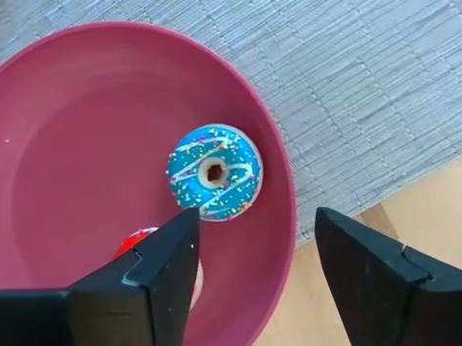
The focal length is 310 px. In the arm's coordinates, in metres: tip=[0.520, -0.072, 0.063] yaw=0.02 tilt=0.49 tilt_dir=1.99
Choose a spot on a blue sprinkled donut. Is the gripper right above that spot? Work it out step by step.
Blue sprinkled donut: pixel (215, 172)
Where the gripper would land: (274, 219)
Gap right in the picture ~ -0.030 m
Gap up in the picture ~ 0.023 m
Picture right, in the arm's axes = (cos(yaw), sin(yaw)) = (cos(0.02), sin(0.02)) = (1.000, 0.020)
Picture up, in the arm's axes = (-sin(yaw), cos(yaw)) = (-0.020, 1.000)
Move = gap right * picture right + gap up * picture up = -0.030 * (1.000, 0.020) + 0.023 * (-0.020, 1.000) = (-0.030, 0.022) m
Goal = tip + move = (0.520, -0.072) + (-0.030, 0.022) = (0.490, -0.050) m
Distance to move = sqrt((-0.030)**2 + 0.022**2) = 0.037 m
Lined up (within 0.02 m)? 0.037 >= 0.02, so no
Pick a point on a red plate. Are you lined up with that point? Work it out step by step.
Red plate: pixel (42, 173)
Where the gripper would land: (274, 219)
Gap right in the picture ~ -0.139 m
Gap up in the picture ~ 0.025 m
Picture right, in the arm's axes = (cos(yaw), sin(yaw)) = (cos(0.02), sin(0.02)) = (1.000, 0.020)
Picture up, in the arm's axes = (-sin(yaw), cos(yaw)) = (-0.020, 1.000)
Move = gap right * picture right + gap up * picture up = -0.139 * (1.000, 0.020) + 0.025 * (-0.020, 1.000) = (-0.140, 0.022) m
Goal = tip + move = (0.520, -0.072) + (-0.140, 0.022) = (0.380, -0.050) m
Distance to move = sqrt((-0.140)**2 + 0.022**2) = 0.142 m
Lined up (within 0.02 m)? 0.142 >= 0.02, so no
